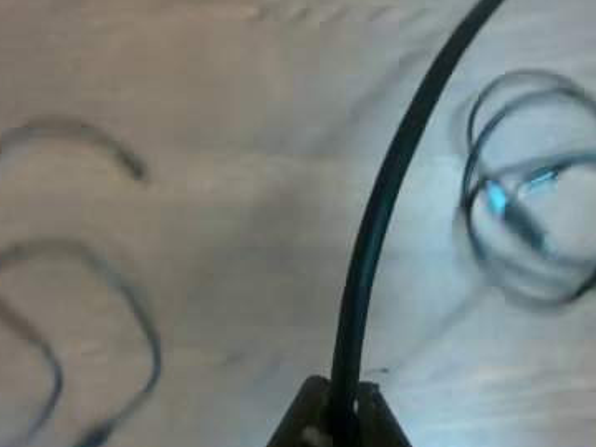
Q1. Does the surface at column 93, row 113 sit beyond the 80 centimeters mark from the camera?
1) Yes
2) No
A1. 2) No

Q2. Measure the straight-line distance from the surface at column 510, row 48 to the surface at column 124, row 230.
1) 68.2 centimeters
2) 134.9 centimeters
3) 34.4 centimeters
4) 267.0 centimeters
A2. 3) 34.4 centimeters

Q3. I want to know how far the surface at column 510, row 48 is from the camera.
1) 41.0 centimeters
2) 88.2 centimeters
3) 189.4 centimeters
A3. 1) 41.0 centimeters

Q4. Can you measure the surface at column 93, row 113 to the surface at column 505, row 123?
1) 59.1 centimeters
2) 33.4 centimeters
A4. 2) 33.4 centimeters

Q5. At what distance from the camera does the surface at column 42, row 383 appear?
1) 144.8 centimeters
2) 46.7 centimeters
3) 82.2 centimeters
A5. 2) 46.7 centimeters

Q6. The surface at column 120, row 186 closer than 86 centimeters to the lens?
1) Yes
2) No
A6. 1) Yes

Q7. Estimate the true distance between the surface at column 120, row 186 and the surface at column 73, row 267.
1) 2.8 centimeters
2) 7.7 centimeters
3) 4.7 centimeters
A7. 2) 7.7 centimeters

